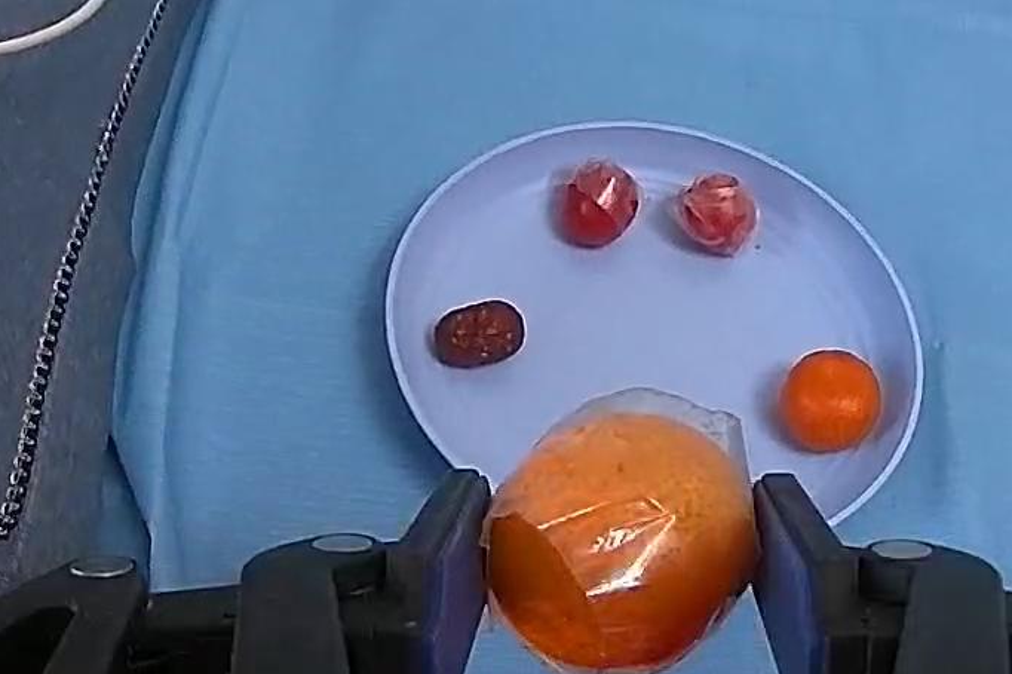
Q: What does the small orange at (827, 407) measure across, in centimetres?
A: Probably around 3.8cm.
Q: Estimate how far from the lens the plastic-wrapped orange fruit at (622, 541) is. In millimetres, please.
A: About 126mm.
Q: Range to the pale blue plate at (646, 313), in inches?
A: Its depth is about 16.9in.
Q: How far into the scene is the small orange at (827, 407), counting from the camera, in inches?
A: The depth is 15.3in.
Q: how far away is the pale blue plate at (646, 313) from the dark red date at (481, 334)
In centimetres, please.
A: It's about 7.2cm.
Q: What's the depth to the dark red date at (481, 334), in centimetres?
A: Depth: 38.9cm.
